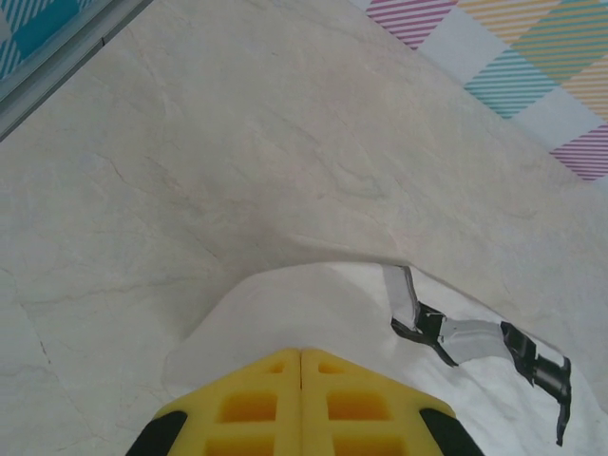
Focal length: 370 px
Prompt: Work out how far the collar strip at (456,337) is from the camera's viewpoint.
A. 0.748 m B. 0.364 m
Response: B

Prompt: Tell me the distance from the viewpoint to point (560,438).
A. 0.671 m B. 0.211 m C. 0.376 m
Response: C

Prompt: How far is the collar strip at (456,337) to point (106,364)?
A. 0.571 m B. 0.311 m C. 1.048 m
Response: B

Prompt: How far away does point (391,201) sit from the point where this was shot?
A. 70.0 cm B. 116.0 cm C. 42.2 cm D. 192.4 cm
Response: C

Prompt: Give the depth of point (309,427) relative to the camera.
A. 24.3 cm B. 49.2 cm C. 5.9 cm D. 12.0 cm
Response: C

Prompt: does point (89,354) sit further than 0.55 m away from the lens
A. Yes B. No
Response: B

